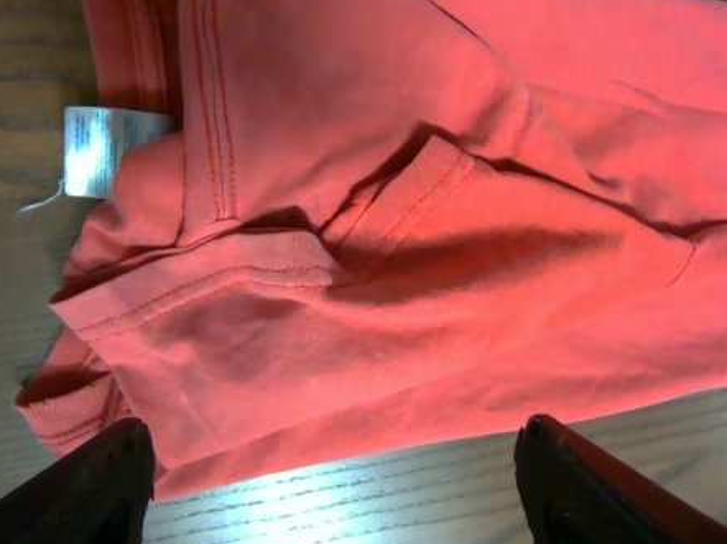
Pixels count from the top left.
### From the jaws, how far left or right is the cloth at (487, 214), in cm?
right: 6.3

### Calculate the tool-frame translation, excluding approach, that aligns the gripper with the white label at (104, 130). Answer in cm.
left: 7.9; up: 3.0

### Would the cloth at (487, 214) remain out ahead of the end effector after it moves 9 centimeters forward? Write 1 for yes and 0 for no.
1

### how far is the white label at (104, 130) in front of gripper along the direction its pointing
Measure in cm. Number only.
11.2

